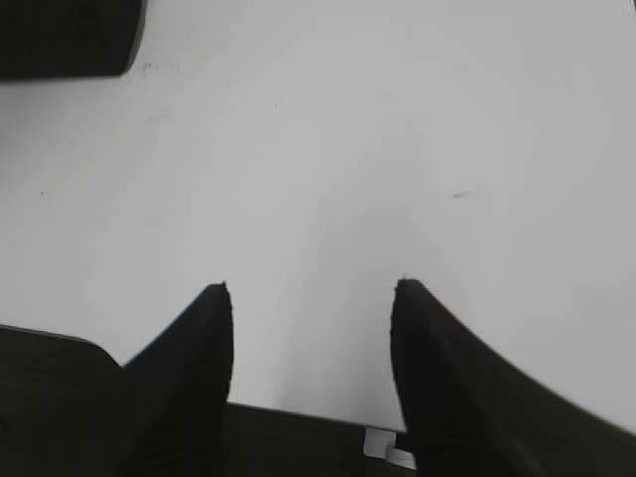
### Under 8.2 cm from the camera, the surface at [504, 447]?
Yes

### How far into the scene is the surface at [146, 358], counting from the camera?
~8.4 cm

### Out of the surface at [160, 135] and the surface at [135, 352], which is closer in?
The surface at [135, 352]

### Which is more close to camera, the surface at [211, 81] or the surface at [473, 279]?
The surface at [473, 279]

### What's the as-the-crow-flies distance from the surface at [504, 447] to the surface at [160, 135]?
~37.2 cm

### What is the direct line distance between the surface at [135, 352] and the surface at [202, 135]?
~17.1 cm

